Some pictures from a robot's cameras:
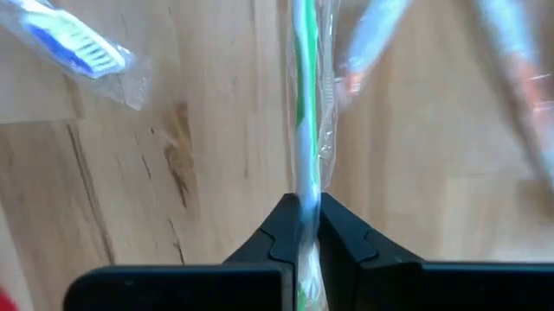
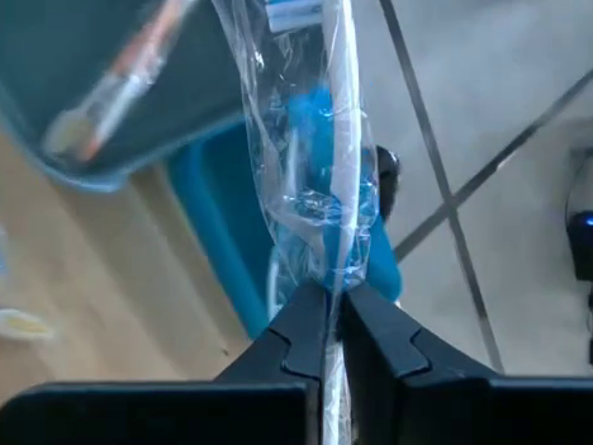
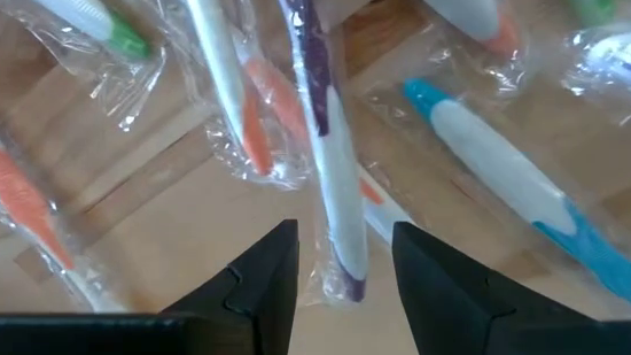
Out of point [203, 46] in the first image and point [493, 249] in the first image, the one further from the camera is point [493, 249] in the first image.
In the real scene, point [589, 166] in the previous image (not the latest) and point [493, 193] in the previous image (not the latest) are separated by 1.396m, point to point.
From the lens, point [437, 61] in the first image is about 0.140m away.
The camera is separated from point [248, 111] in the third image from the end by 0.132m.
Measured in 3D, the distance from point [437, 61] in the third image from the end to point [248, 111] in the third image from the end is 0.098m.
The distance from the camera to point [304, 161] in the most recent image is 0.126m.
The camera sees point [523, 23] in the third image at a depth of 0.106m.
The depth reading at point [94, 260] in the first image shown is 0.136m.
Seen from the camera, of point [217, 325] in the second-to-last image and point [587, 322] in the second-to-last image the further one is point [587, 322] in the second-to-last image.
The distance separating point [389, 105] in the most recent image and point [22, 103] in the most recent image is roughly 0.124m.
